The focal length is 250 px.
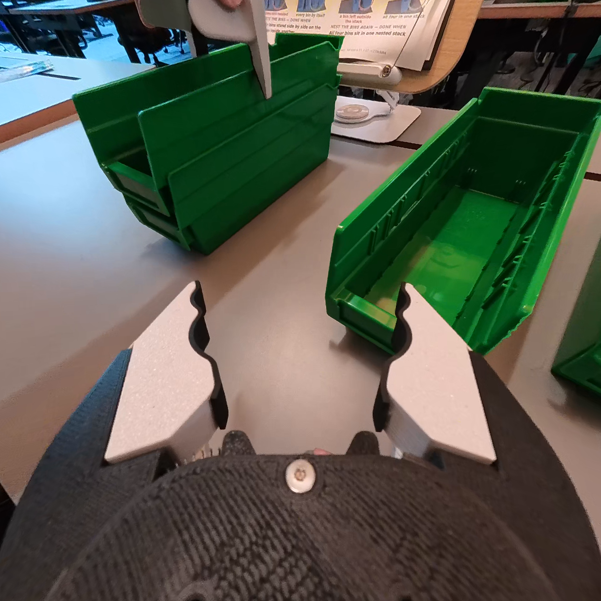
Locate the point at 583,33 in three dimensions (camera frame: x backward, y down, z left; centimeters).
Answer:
(-98.6, -104.3, -110.6)

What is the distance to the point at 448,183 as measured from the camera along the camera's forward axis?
30.7 centimetres

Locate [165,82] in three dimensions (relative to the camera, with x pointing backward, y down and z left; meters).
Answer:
(-0.260, -0.224, 0.139)

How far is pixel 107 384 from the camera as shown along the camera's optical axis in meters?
0.072

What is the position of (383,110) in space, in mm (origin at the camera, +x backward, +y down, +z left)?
(-486, -366, -161)

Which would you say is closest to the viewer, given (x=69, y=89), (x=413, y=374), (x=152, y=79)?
(x=413, y=374)

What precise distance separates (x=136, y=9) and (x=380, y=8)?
3747 mm

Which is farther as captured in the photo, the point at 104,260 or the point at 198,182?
the point at 104,260

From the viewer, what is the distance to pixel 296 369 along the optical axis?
21.1cm

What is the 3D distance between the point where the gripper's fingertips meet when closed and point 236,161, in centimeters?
18.0

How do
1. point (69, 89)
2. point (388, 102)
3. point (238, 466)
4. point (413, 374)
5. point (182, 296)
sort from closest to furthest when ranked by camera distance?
1. point (238, 466)
2. point (413, 374)
3. point (182, 296)
4. point (388, 102)
5. point (69, 89)

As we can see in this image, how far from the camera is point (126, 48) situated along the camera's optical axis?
99.35 inches

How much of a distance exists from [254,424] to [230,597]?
16.1 cm

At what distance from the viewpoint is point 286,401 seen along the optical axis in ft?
0.643

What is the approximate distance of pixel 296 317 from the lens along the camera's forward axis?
240mm

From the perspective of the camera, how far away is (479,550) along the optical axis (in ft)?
0.134

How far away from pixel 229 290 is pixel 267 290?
0.133ft

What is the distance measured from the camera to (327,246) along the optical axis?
293mm

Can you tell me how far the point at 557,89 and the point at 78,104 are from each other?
6.752ft

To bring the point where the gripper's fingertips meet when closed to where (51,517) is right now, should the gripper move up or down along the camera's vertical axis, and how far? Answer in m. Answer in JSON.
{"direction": "down", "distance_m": 0.055}

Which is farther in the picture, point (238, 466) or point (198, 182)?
point (198, 182)

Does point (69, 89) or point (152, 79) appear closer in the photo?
point (152, 79)

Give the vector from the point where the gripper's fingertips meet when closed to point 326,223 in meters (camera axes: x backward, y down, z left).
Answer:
(-0.164, -0.082, -0.032)

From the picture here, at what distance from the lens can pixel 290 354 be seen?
21.9 centimetres

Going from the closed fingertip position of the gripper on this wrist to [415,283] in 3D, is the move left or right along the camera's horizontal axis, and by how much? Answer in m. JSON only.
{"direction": "right", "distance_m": 0.115}

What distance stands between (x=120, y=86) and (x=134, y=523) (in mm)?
333

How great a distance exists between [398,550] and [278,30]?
55.3 centimetres
